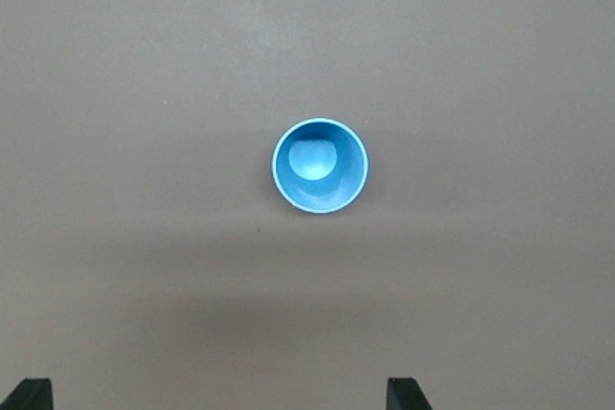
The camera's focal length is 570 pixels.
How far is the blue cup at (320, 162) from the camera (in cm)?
54.0
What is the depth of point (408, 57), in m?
0.559
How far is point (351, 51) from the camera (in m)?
0.560
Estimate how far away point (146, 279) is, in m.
0.596
